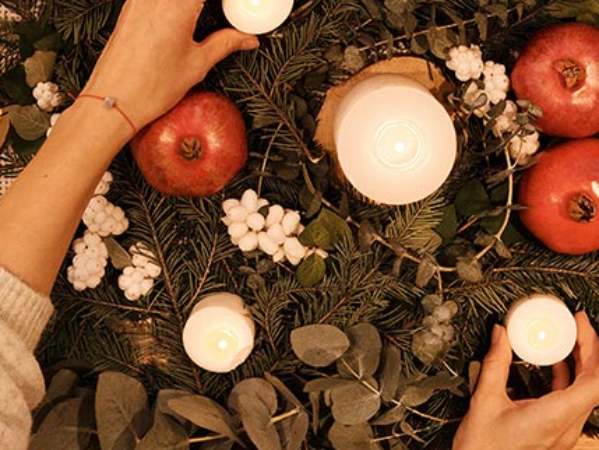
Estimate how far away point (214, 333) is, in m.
0.812
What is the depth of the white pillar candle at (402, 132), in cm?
71.9
